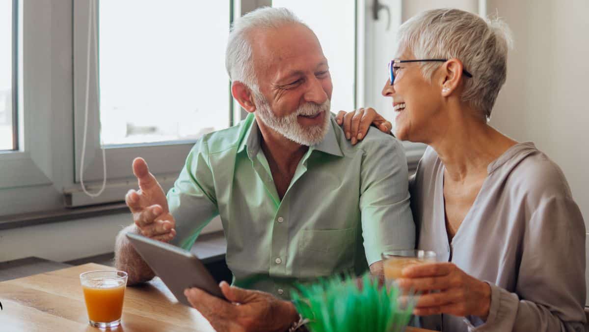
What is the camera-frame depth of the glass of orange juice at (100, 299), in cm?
136.1
